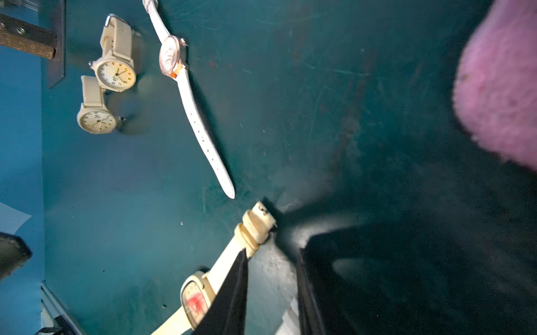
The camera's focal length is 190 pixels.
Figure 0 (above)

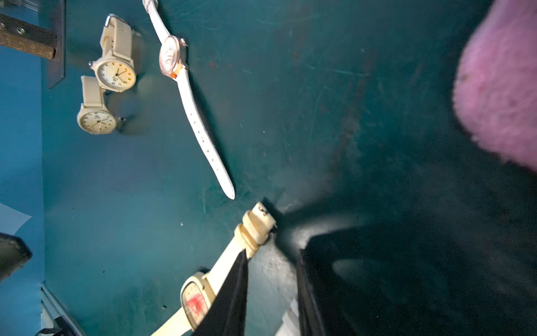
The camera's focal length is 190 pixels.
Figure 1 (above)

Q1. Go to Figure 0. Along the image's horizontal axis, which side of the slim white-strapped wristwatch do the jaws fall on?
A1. right

